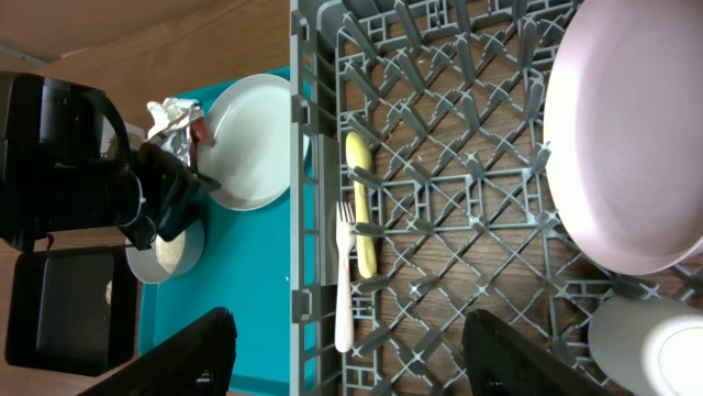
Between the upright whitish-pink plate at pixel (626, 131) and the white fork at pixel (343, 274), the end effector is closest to the upright whitish-pink plate.
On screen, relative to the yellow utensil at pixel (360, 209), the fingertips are lower.
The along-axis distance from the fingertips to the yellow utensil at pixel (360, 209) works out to 26.9 cm.
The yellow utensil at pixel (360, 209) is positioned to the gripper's right.
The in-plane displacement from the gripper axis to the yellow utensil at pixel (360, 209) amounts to 1.1 cm right and 10.0 cm down.
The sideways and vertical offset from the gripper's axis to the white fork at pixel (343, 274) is 0.7 cm left and 16.3 cm down.
